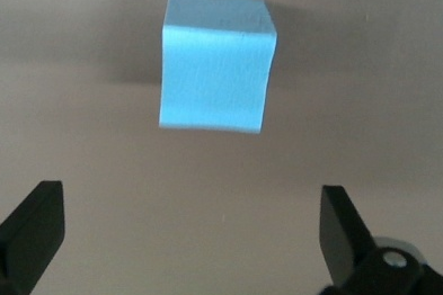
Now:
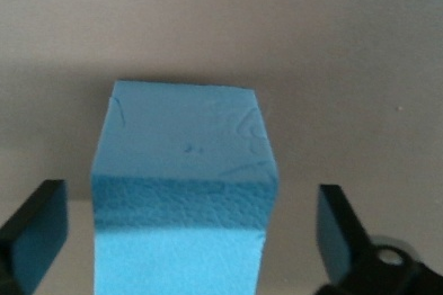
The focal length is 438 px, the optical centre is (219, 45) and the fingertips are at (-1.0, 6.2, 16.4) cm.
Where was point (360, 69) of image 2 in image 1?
out of view
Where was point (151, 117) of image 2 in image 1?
[197, 9]
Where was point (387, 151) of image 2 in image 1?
[358, 50]
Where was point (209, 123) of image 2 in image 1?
[233, 12]
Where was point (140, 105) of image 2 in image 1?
[189, 2]
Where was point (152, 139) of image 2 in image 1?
[198, 17]
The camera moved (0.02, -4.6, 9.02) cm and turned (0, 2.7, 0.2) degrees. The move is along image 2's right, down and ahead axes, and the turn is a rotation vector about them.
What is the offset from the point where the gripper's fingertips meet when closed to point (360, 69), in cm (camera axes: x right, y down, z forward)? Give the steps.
Same point in image 1: out of view, so can't triangulate
Depth ~ 18.5 cm
Right of the camera = (x - centre x) * depth / focal length = (360 - 219) * 18.5 / 438 = 6.0 cm
Down from the camera = (y - centre y) * depth / focal length = (69 - 45) * 18.5 / 438 = 1.0 cm
From the fingertips = (right, down, depth) - fingertips = (6.0, 1.0, 18.5) - (-1.0, 6.2, 16.4) = (7.0, -5.2, 2.1) cm
Between the fingers? no
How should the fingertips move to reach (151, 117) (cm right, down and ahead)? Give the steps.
Same point in image 1: (197, 9)
Lens distortion: small
Corrected for the turn = (197, 9) rotated by (0, -2.7, -0.2) degrees = (176, 9)
Parallax in y = 9 - 117 = -108 px
Pixels from centre = 9 - 45 = -36 px
Depth = (focal length * move down - pixels from centre * move ahead) / parallax = (438 * (-4.6) - (-36) * 9.02) / (-108) = (-2014.8 - (-324.72)) / (-108) = -1690.08 / (-108) = 15.6 cm
Right of the camera = (x - centre x) * depth / focal length = (151 - 219) * 15.6 / 438 = -2.4 cm
Down from the camera = (y - centre y) * depth / focal length = (117 - 45) * 15.6 / 438 = 2.6 cm
From the fingertips = (right, down, depth) - fingertips = (-2.4, 2.6, 15.6) - (-1.0, 6.2, 16.4) = (-1.4, -3.6, -0.8) cm
Between the fingers? no
